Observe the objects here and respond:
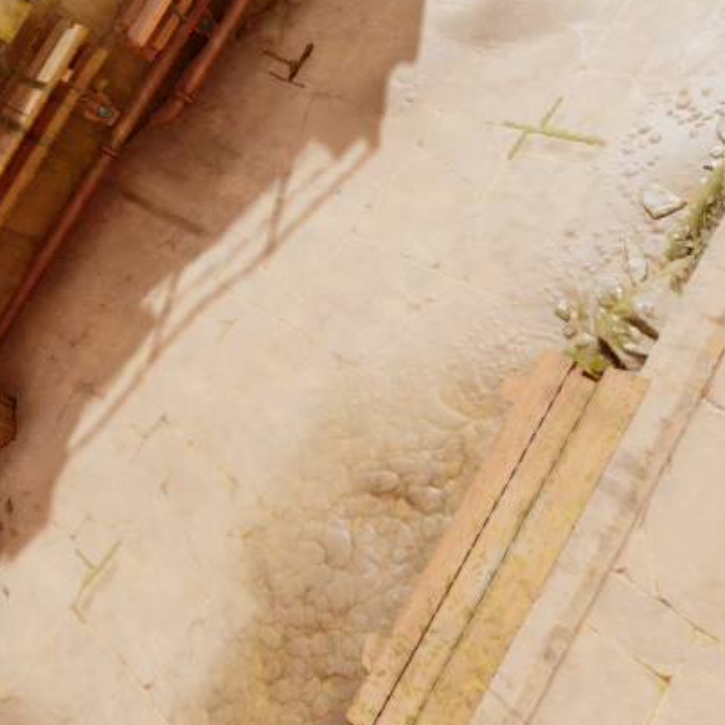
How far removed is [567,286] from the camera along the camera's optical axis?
14.8ft

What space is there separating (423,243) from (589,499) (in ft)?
9.45

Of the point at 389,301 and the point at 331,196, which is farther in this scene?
the point at 331,196

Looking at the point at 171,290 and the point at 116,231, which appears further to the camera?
the point at 116,231

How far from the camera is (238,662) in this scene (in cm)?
461

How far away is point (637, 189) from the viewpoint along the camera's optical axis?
4537 mm

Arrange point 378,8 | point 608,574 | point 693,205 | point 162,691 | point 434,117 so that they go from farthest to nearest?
point 378,8
point 434,117
point 162,691
point 693,205
point 608,574

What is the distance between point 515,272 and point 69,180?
5.31 meters

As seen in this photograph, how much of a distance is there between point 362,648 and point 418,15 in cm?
658

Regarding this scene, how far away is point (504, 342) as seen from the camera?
4.59 m

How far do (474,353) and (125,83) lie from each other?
5313 mm

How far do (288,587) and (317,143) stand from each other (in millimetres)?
4615

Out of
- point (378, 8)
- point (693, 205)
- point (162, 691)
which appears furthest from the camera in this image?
point (378, 8)

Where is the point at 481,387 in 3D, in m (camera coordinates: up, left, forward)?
(-0.18, -0.94, 4.50)

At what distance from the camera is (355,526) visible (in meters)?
4.47

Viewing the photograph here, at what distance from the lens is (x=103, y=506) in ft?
18.4

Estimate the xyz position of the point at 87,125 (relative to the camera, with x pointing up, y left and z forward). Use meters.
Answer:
(2.78, 3.18, 6.61)

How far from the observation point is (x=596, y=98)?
5.14 m

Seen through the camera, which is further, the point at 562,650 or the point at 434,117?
the point at 434,117

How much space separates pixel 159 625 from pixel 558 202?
4.93 m

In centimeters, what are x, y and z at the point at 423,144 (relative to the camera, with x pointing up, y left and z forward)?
(230, -65, 586)

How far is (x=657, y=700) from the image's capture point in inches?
119

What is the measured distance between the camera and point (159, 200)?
22.4 ft
